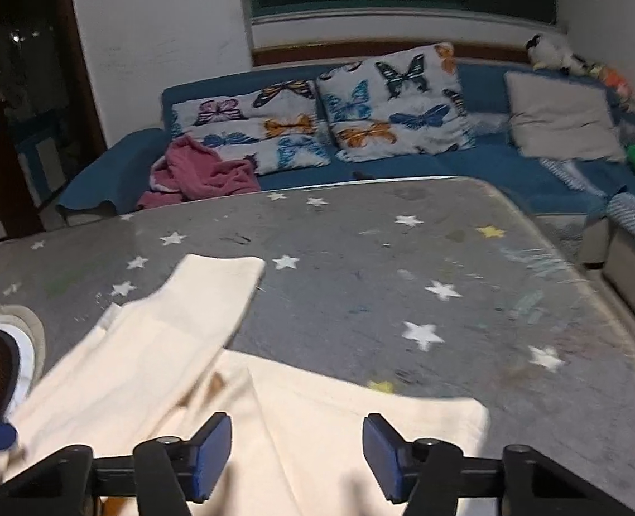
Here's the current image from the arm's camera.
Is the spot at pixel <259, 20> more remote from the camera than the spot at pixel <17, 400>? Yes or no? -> Yes.
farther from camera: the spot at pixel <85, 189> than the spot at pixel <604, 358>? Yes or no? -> Yes.
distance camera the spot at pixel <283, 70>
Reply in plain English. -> The spot at pixel <283, 70> has a depth from the camera of 1.636m.
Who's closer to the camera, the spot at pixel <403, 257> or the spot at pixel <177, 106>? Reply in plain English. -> Comparing the spot at pixel <403, 257> and the spot at pixel <177, 106>, the smaller distance from the camera belongs to the spot at pixel <403, 257>.
